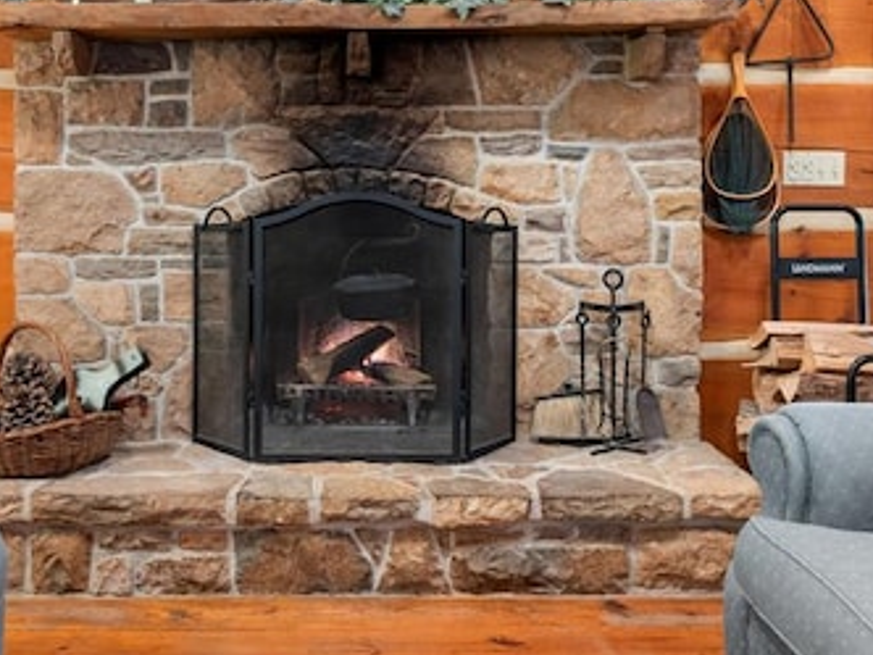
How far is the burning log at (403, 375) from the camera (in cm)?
320.7
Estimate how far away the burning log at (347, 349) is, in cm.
322.9
